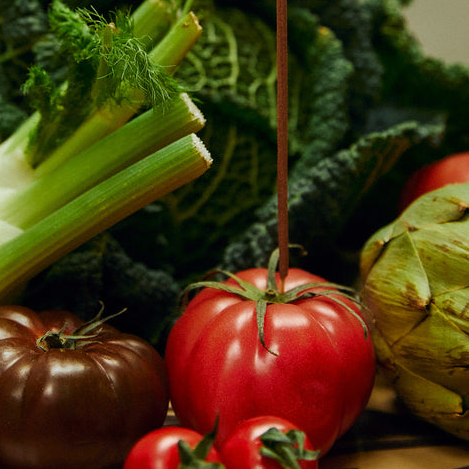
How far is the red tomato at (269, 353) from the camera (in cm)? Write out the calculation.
Edges: (164, 354), (374, 354)
Actual size ≈ 7.7 cm
Size in pixels = 374 - 164 = 210 px
Focal length ≈ 2300 px
Distance = focal length * actual size / size in pixels = 2300 * 7.7 / 210 = 84.3 cm
